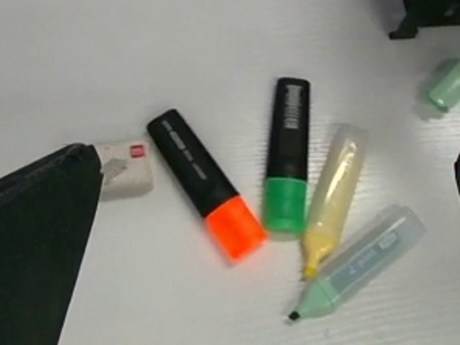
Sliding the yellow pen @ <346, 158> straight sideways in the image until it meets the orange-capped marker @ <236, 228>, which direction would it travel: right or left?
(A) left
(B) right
A
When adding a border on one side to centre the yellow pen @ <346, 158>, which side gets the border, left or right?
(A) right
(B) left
A
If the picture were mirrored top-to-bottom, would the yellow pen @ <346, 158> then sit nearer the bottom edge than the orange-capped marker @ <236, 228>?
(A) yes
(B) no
A
